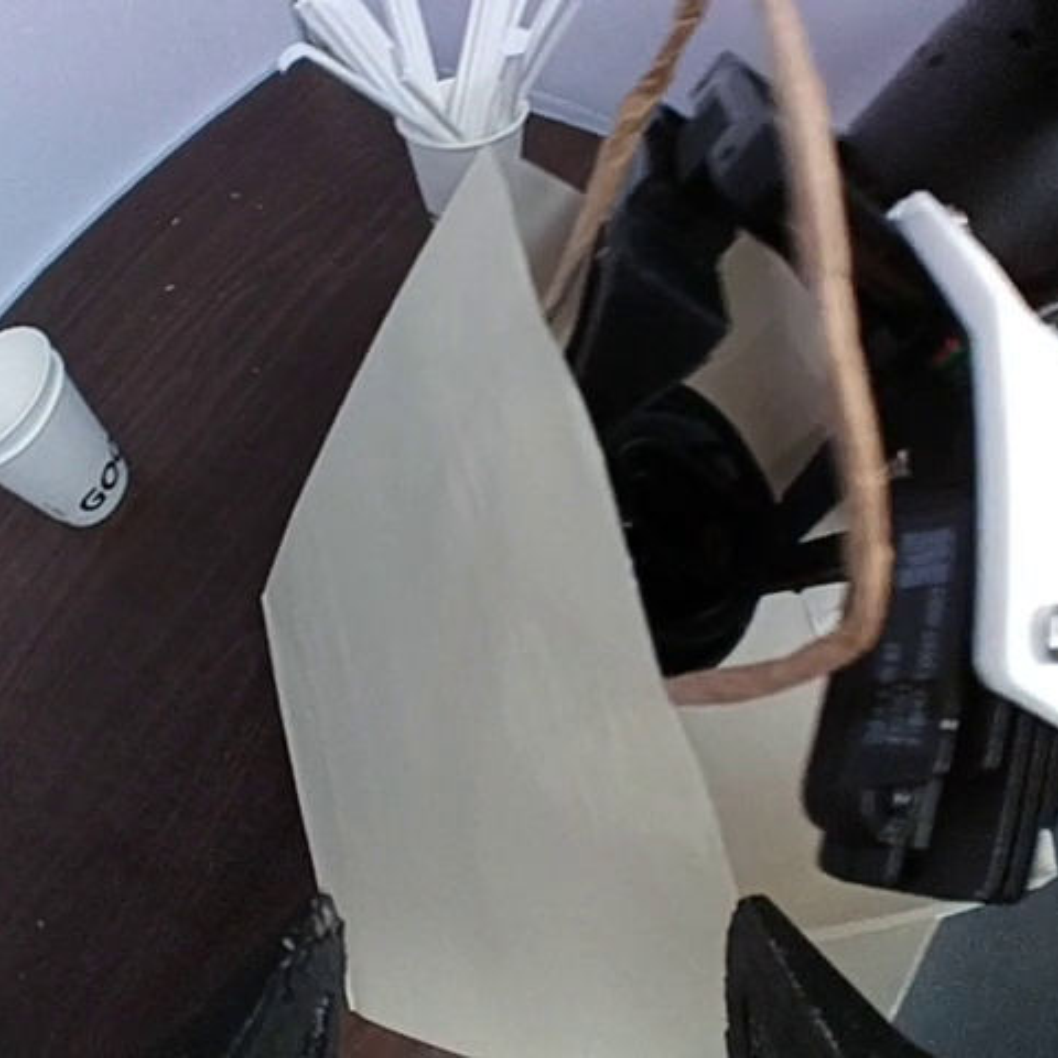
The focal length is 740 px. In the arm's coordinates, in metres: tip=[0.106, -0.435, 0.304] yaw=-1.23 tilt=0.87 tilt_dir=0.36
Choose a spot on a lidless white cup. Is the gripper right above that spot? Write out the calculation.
Lidless white cup: at (16, 424)
Spot straight below the gripper: (549, 895)
Offset right in the image ≈ -0.285 m
Offset up in the image ≈ 0.213 m
Image right, in the arm's axes = (cos(yaw), sin(yaw)) = (cos(-1.23), sin(-1.23)) = (0.334, -0.942)
Image up, in the arm's axes = (-sin(yaw), cos(yaw)) = (0.942, 0.334)
Move = offset right × image right + offset up × image up = -0.285 × (0.334, -0.942) + 0.213 × (0.942, 0.334) = (0.105, 0.340) m
Goal = tip + move = (0.106, -0.435) + (0.105, 0.340) = (0.211, -0.095) m
Distance to move = √(0.105² + 0.340²) = 0.356 m
Lined up (within 0.02 m)? 0.356 ≥ 0.02, so no
